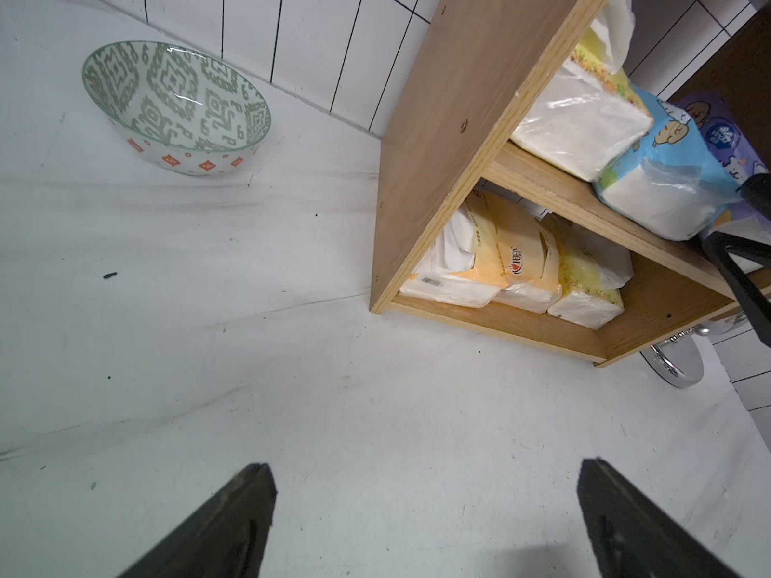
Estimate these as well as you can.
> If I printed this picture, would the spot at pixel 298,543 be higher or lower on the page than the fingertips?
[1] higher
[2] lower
[2]
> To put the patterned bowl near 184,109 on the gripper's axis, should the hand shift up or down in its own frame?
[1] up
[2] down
[1]
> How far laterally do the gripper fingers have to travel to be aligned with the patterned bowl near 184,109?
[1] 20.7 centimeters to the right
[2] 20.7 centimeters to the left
[2]
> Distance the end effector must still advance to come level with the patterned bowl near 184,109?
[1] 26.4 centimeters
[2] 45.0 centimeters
[1]
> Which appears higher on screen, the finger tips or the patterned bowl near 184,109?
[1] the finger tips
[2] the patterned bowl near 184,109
[2]
